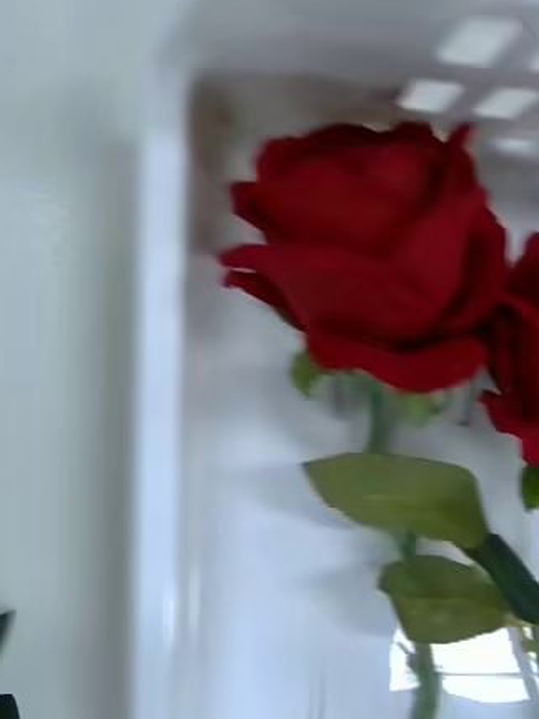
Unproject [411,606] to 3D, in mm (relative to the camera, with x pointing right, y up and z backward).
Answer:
(52, -91, -236)

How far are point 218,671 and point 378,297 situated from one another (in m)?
0.170

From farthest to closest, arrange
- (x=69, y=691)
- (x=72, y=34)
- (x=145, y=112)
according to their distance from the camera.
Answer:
(x=69, y=691) → (x=72, y=34) → (x=145, y=112)

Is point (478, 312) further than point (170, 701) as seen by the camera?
No

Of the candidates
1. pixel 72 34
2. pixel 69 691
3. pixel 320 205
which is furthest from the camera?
pixel 69 691

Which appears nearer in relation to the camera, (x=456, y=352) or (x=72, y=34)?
(x=456, y=352)

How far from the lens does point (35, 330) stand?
24.2 centimetres

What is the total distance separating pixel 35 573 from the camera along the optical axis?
255 mm

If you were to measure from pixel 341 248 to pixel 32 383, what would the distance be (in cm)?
13.3

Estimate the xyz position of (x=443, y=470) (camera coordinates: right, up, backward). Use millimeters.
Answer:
(60, -38, -223)

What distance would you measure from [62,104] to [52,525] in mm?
156

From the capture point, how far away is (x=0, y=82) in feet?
0.756

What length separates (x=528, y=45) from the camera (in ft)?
0.533

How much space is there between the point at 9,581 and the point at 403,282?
19.4 cm

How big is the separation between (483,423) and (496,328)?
0.073 meters

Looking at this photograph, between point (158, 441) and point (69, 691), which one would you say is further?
point (69, 691)

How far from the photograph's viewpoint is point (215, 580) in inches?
9.87

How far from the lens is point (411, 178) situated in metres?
0.175

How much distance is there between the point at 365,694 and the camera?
261mm

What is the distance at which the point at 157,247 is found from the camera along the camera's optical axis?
0.663 feet

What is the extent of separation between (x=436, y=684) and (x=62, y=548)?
16.2cm

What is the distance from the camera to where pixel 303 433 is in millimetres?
246

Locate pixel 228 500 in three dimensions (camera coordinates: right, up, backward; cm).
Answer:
(-1.5, -5.4, -24.8)
